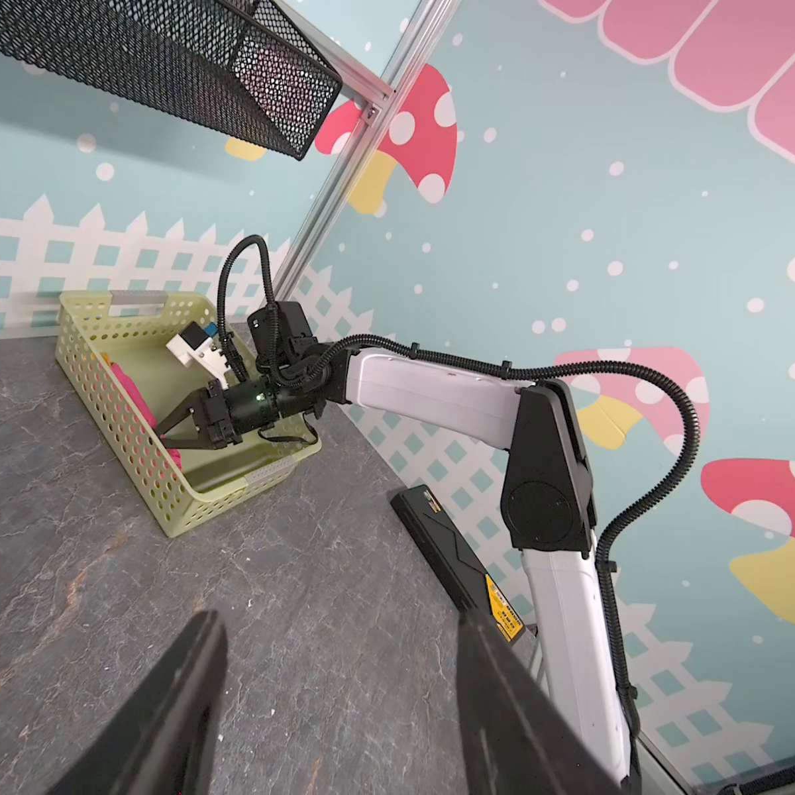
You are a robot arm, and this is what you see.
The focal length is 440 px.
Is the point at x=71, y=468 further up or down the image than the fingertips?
Up
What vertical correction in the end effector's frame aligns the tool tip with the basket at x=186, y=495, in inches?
7.6 inches down
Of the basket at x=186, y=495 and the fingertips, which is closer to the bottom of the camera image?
The fingertips
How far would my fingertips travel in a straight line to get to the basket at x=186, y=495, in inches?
Around 14.5 inches
